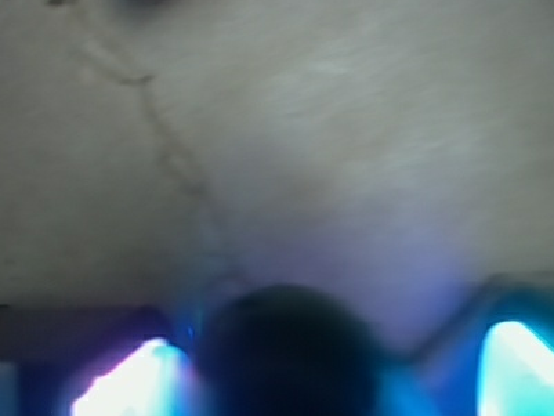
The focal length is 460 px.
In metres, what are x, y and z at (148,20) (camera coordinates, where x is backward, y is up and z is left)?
(-0.068, 0.028, 0.020)

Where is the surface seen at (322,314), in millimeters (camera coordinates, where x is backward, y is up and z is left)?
(-70, -16, -7)

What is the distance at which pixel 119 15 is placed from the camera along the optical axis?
6.8 centimetres

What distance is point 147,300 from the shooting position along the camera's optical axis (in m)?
0.07

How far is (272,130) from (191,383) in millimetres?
41

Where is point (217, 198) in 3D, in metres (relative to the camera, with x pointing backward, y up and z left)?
(-0.070, 0.001, 0.009)

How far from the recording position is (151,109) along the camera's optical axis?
6.9 cm

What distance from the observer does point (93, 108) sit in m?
0.07

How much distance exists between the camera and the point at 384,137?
6.8 centimetres

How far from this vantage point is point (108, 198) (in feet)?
0.23

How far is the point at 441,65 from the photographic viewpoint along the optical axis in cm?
6.6

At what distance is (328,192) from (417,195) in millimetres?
14

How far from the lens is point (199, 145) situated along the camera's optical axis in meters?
0.07

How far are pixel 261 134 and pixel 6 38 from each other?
4.2 cm

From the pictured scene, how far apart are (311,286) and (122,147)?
3.5 cm

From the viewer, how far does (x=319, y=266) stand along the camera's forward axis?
7.0cm

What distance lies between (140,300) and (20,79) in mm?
38

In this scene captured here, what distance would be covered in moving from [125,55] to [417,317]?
0.195ft
